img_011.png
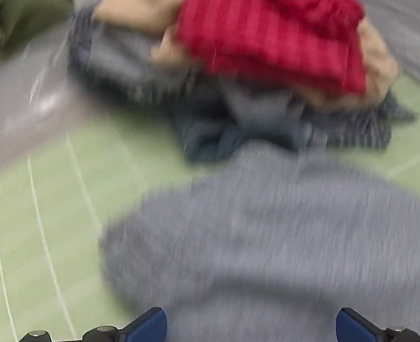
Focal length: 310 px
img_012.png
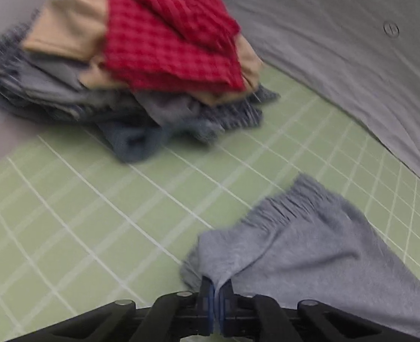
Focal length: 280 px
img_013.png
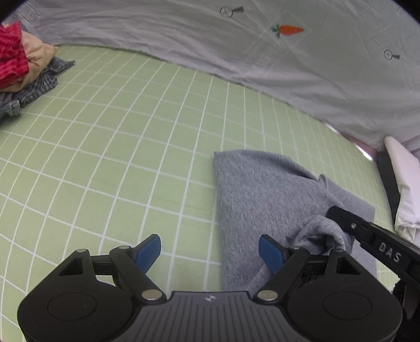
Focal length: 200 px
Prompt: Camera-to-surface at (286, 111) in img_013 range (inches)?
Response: ~16.8 inches

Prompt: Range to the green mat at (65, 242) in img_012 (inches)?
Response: ~8.8 inches

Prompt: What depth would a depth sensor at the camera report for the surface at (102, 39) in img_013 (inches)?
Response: ~13.3 inches

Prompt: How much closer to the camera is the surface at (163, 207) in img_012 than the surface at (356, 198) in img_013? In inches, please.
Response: 1.9 inches

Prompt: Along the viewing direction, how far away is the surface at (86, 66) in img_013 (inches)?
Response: ~11.8 inches

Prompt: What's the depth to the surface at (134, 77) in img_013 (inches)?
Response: ~12.5 inches

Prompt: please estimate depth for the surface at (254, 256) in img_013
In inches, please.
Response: ~8.1 inches

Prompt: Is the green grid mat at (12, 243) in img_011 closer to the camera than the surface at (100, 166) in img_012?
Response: Yes

